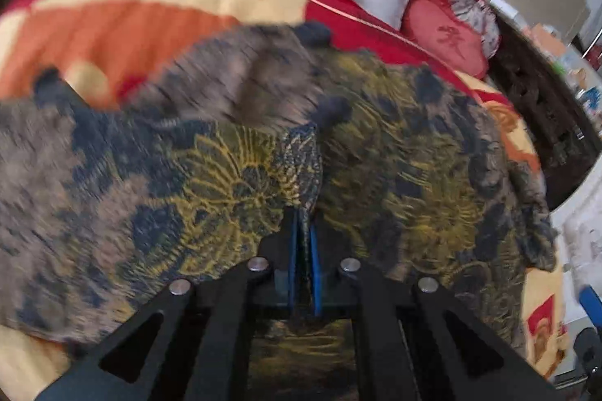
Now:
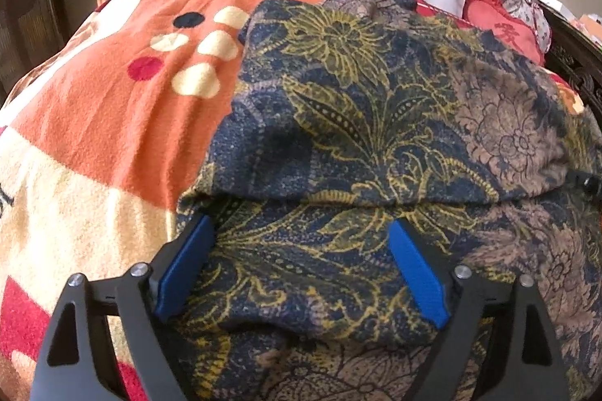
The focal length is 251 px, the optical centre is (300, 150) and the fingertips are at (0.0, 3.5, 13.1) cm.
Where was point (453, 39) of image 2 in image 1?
[374, 94]
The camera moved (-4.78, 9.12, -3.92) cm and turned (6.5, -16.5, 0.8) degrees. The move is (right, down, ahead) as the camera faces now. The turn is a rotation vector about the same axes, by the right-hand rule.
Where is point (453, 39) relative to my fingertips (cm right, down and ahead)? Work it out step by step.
In image 1: (374, 94)
Lens distortion: too large to triangulate
Depth by eye ≈ 19.3 cm
Right of the camera ≈ 14.9 cm
Down from the camera ≈ -10.8 cm
From the fingertips = (right, down, depth) − fingertips = (14.9, -10.8, 19.3) − (0.0, 3.5, 13.1) = (14.9, -14.3, 6.2) cm
Between the fingers? no
